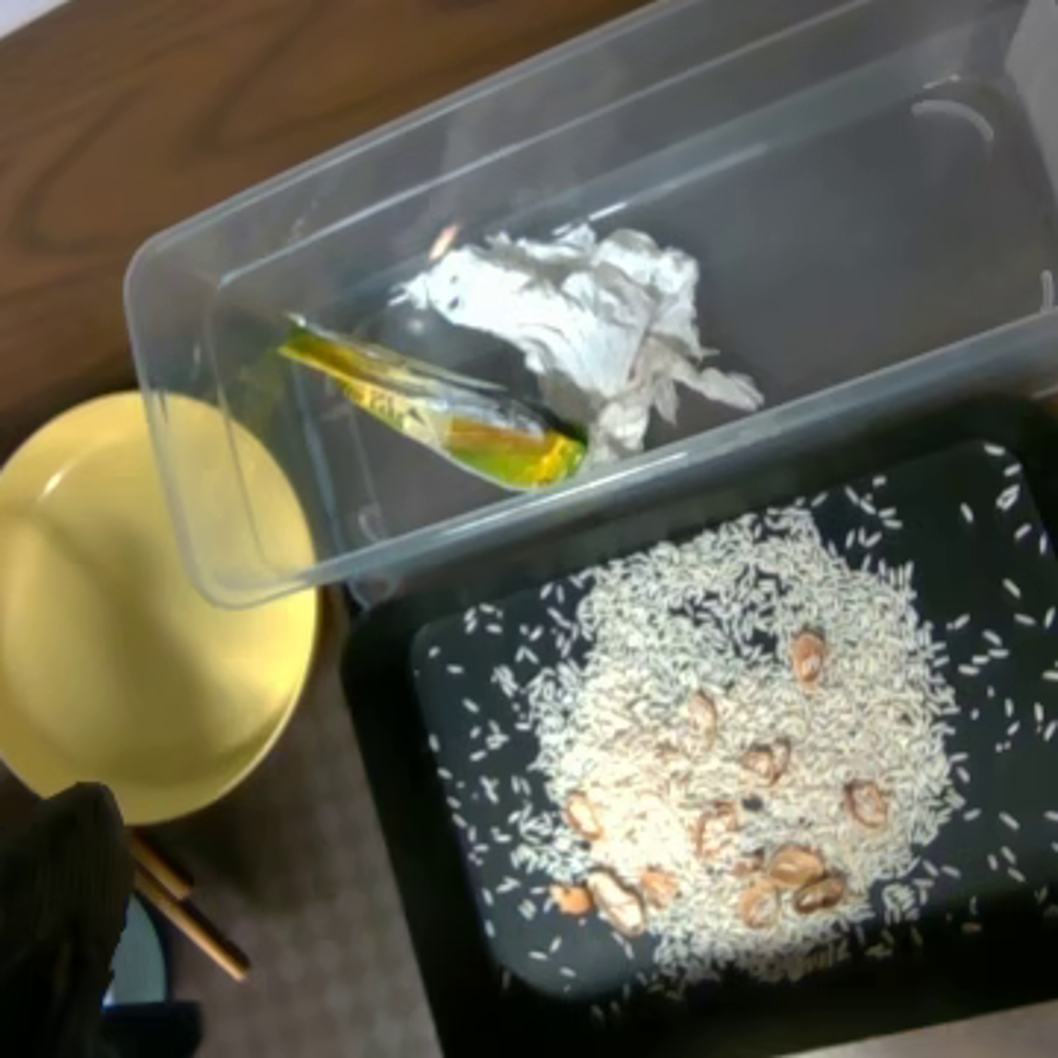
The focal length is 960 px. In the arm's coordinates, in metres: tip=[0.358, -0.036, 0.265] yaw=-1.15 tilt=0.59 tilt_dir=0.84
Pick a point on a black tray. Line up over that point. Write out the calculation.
Black tray: pixel (930, 465)
Spot straight below the gripper: (778, 692)
Gap right in the image ≈ 0.055 m
Gap up in the image ≈ 0.083 m
Image right, in the arm's axes = (cos(yaw), sin(yaw)) = (cos(-1.15), sin(-1.15)) = (0.408, -0.913)
Image up, in the arm's axes = (-sin(yaw), cos(yaw)) = (0.913, 0.408)
Move = gap right × image right + gap up × image up = 0.055 × (0.408, -0.913) + 0.083 × (0.913, 0.408) = (0.098, -0.016) m
Target = tip + move = (0.358, -0.036) + (0.098, -0.016) = (0.456, -0.052) m
Distance to move = √(0.098² + (-0.016)²) = 0.099 m
Lined up before moving (within 0.02 m)? 0.099 ≥ 0.02, so no
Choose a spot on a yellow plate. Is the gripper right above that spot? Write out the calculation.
Yellow plate: pixel (133, 680)
Spot straight below the gripper: (778, 692)
Gap right in the image ≈ -0.284 m
Gap up in the image ≈ -0.003 m
Image right, in the arm's axes = (cos(yaw), sin(yaw)) = (cos(-1.15), sin(-1.15)) = (0.408, -0.913)
Image up, in the arm's axes = (-sin(yaw), cos(yaw)) = (0.913, 0.408)
Move = gap right × image right + gap up × image up = -0.284 × (0.408, -0.913) + (-0.003) × (0.913, 0.408) = (-0.119, 0.258) m
Target = tip + move = (0.358, -0.036) + (-0.119, 0.258) = (0.239, 0.222) m
Distance to move = √((-0.119)² + 0.258²) = 0.284 m
Lined up (within 0.02 m)? 0.284 ≥ 0.02, so no
